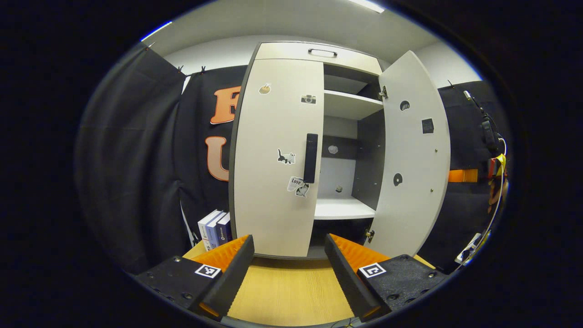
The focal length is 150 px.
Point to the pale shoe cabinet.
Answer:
[291,52]

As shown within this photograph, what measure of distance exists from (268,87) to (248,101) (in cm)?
8.5

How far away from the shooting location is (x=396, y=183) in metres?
0.362

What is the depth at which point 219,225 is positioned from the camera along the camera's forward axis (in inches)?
17.25

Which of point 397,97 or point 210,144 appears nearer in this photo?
point 397,97

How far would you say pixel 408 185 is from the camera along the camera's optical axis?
303mm

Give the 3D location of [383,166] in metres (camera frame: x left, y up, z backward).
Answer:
(-0.339, -0.004, -0.453)

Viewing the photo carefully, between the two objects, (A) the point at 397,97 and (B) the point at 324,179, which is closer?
(A) the point at 397,97

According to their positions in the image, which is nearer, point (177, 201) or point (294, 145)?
point (294, 145)

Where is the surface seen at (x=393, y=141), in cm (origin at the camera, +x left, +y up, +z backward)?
(-33.6, 8.9, -38.3)

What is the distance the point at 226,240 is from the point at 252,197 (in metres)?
0.242

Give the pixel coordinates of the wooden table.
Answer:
(291, 291)

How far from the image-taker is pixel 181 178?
824 mm

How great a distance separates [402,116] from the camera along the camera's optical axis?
1.061 ft

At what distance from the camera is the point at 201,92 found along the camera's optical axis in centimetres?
82.5

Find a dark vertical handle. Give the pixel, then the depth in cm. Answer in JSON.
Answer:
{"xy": [310, 157], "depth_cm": 39.7}

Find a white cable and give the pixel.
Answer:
(494, 214)

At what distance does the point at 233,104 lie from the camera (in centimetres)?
84.9

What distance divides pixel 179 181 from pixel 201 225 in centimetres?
62.3

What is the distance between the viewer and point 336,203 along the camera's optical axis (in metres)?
0.585

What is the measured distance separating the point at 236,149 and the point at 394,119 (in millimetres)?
521
